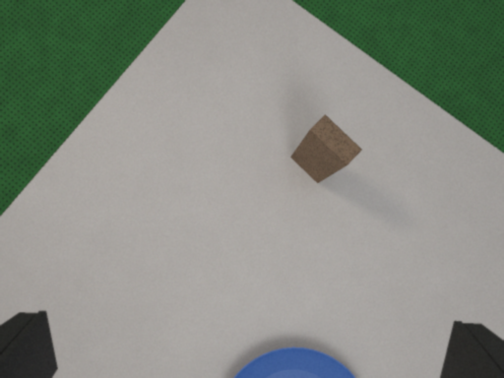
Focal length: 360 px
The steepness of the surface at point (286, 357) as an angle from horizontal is 25°.
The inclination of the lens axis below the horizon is 83°.
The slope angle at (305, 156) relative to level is 90°.
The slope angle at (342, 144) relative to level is 0°.
